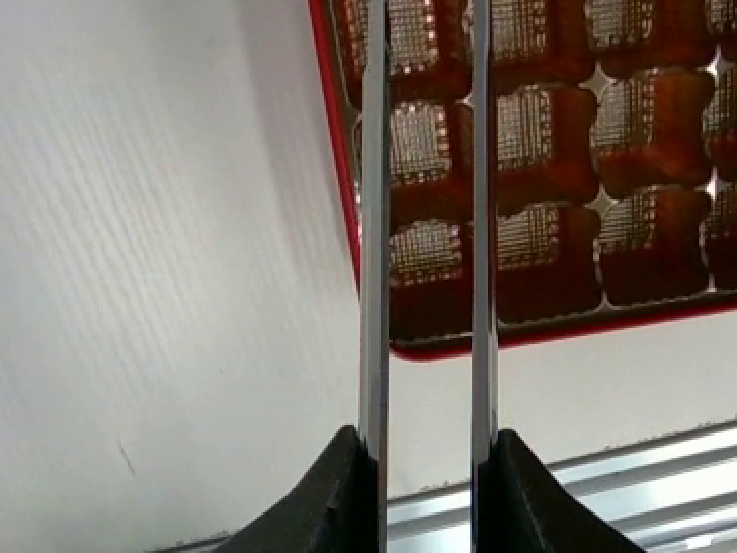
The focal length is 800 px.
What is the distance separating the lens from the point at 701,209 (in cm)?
29.4

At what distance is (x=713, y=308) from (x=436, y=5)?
6.01 inches

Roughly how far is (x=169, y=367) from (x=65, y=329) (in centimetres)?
4.5

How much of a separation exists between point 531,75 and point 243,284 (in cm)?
14.6

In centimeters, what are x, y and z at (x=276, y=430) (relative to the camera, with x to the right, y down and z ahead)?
(-4.2, 7.1, 36.8)

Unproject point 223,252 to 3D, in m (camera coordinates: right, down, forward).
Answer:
(-0.059, -0.009, 0.338)

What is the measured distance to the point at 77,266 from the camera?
1.105 feet

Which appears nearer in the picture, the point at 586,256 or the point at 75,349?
the point at 586,256

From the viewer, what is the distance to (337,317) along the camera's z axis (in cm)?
35.0

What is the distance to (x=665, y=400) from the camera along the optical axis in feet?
1.221

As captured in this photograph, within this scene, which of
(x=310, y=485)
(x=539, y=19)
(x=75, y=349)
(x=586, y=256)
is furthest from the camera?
(x=75, y=349)

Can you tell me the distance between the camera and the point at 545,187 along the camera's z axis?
0.290m

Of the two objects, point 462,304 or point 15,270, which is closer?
point 462,304

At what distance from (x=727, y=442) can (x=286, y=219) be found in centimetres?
24.5

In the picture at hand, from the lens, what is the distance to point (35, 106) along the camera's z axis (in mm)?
315

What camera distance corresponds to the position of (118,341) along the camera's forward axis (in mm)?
349

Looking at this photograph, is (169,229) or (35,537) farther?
(35,537)

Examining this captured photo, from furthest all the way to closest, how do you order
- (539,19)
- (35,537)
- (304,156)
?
(35,537), (304,156), (539,19)

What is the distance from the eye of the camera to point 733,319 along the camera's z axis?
0.360 meters

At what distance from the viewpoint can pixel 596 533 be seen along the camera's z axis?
0.293 ft

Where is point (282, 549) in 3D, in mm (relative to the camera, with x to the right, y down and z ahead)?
(-9, 30, 87)

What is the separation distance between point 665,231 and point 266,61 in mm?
167

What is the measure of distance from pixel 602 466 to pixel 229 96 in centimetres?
24.5
